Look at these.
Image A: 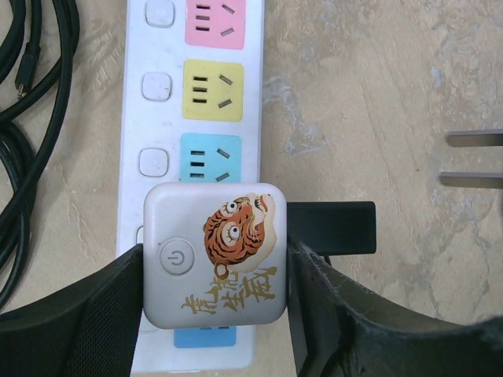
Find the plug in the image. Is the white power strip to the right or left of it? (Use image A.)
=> right
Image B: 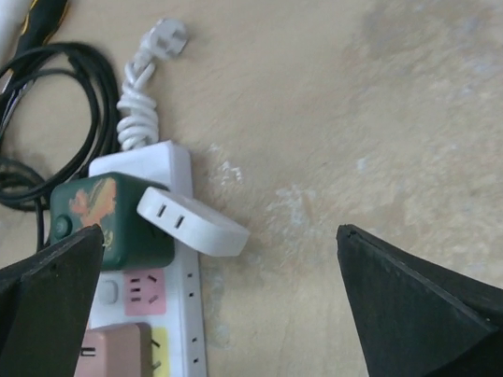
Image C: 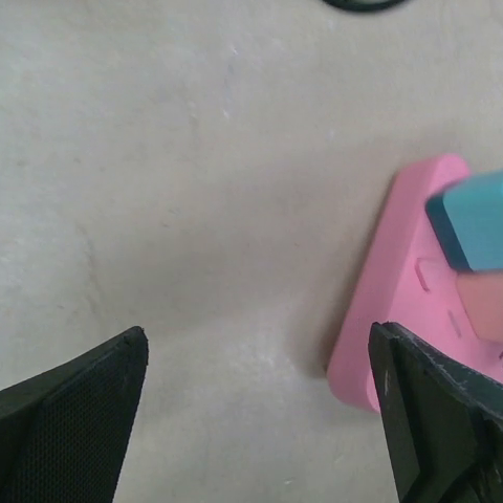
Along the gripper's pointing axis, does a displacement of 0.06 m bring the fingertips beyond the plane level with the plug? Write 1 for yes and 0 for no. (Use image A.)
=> 0
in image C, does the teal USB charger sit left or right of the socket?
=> right
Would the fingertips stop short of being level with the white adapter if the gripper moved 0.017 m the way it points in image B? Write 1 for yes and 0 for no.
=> 1
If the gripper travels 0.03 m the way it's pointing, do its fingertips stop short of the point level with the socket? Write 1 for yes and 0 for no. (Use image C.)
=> 1
